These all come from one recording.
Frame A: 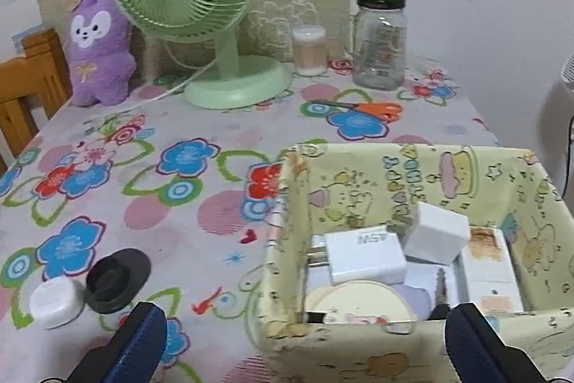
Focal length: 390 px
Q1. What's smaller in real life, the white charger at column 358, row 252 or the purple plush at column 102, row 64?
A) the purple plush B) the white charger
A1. B

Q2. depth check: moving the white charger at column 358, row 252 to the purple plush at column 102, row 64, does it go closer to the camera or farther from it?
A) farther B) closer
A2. A

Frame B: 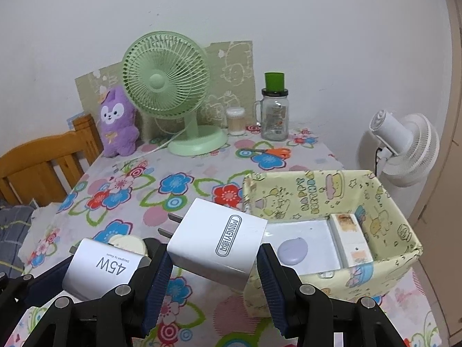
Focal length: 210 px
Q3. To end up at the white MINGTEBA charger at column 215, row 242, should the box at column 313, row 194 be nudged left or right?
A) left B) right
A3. A

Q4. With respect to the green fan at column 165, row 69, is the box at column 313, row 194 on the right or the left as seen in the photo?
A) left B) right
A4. B

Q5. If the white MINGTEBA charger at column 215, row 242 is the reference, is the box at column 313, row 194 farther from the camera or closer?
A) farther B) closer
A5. A

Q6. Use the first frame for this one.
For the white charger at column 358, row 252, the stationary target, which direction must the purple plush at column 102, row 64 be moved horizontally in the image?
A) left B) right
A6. B

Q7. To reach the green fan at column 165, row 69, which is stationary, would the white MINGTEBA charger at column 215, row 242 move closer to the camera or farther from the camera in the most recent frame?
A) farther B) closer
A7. A

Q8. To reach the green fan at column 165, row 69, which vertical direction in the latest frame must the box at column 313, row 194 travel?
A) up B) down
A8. A

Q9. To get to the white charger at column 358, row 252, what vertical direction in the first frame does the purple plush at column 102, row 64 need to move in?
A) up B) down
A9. B

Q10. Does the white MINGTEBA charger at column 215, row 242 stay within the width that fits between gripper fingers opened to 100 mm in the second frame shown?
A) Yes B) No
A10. A

